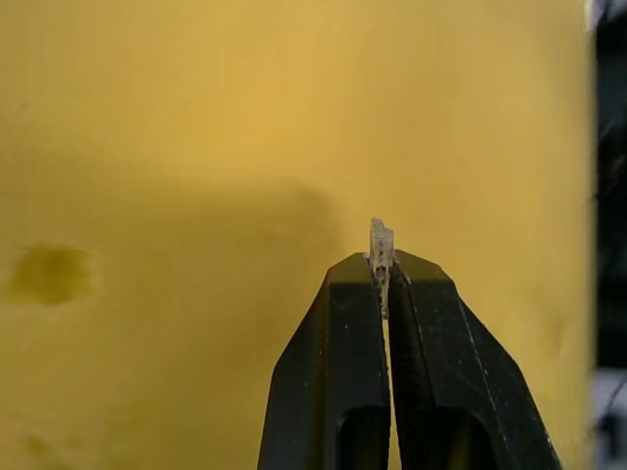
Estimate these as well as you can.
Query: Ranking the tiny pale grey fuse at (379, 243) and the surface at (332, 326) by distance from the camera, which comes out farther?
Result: the tiny pale grey fuse at (379, 243)
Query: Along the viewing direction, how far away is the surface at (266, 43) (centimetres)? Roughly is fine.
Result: 11 cm
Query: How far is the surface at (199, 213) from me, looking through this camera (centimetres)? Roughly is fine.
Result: 10 cm
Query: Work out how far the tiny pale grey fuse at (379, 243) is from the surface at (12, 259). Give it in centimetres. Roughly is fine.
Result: 6 cm
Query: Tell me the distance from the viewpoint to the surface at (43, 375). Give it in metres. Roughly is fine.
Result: 0.08 m
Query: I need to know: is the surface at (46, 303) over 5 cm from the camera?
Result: yes
